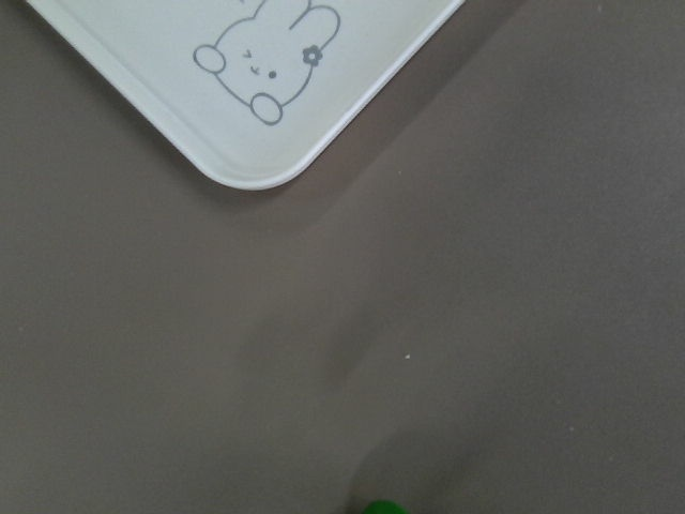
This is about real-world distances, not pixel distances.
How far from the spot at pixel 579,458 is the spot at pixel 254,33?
Around 9.3 in, point to point.
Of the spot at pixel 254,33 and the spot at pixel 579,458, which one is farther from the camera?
Looks like the spot at pixel 254,33.
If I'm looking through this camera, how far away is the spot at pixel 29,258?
Looks like 9.5 in.
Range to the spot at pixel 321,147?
Somewhere near 8.4 in.
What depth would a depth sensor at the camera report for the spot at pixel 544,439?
I'd estimate 7.6 in.
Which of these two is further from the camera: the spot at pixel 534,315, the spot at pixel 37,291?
It would be the spot at pixel 37,291.
